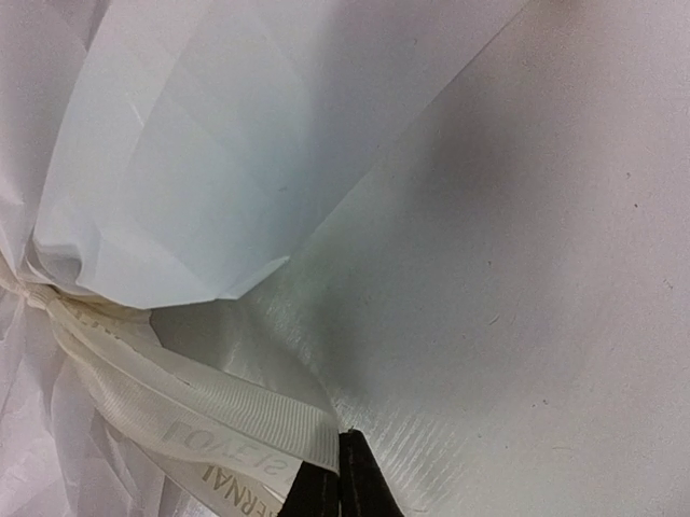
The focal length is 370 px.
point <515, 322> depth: 12.9 centimeters
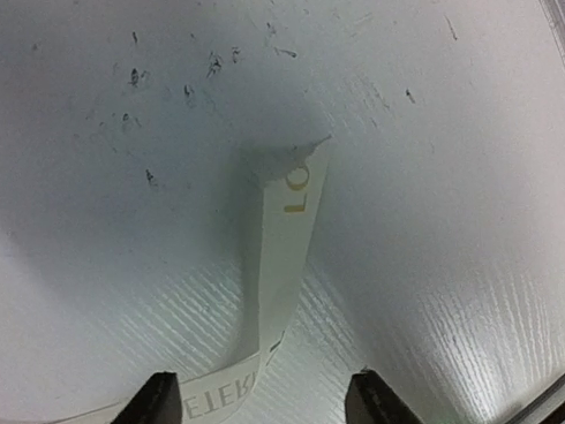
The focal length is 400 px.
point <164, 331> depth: 14.9 centimeters
